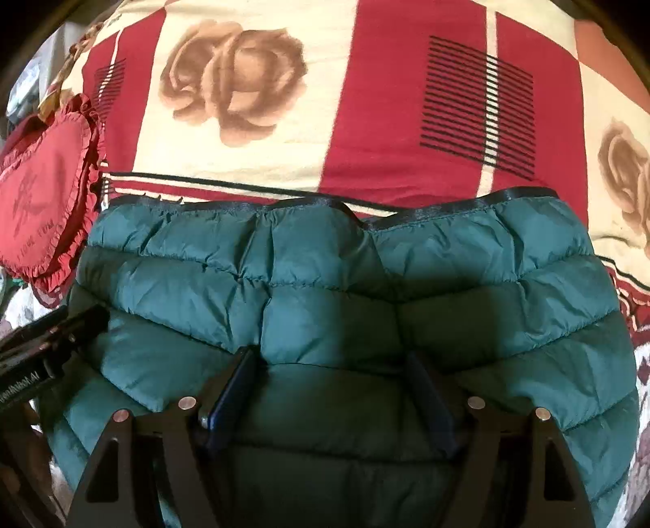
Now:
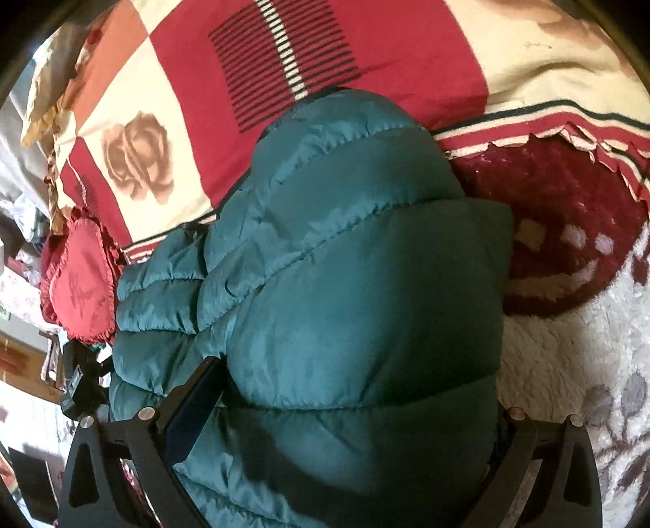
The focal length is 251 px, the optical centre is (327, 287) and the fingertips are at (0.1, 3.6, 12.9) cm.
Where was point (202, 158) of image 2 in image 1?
[347, 131]
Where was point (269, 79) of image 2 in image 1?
[469, 124]
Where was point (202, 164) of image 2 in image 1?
[341, 137]
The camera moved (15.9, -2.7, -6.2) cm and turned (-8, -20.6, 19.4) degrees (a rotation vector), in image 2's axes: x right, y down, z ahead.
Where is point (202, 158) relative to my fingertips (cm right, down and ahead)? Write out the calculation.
In image 1: (347, 131)
Lens distortion: too large to triangulate
Depth ≈ 21.7 cm
Right of the camera ≈ -13.3 cm
Down from the camera ≈ -13.7 cm
Offset = (right, down, depth) − fingertips = (-13.3, -13.7, 21.7) − (0.1, 3.6, 12.9) = (-13.4, -17.3, 8.8) cm
Between the fingers? no
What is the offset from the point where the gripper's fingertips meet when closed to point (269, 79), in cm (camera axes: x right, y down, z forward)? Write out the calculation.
In image 1: (469, 124)
Lens distortion: too large to triangulate
Depth ≈ 15.1 cm
Right of the camera ≈ -4.8 cm
Down from the camera ≈ -17.3 cm
Offset = (right, down, depth) − fingertips = (-4.8, -17.3, 15.1) − (0.1, 3.6, 12.9) = (-4.9, -20.9, 2.2) cm
Between the fingers? no
